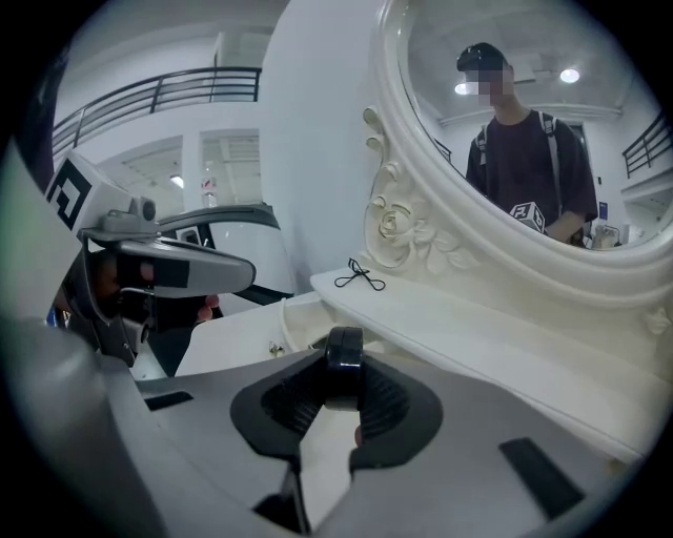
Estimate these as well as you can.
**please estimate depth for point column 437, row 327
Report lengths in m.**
0.150m

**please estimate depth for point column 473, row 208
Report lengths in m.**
0.145m

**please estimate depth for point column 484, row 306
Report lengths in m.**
0.168m

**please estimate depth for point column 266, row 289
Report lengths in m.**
0.578m

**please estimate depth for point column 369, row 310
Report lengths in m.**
0.194m

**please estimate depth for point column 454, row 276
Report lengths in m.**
0.199m

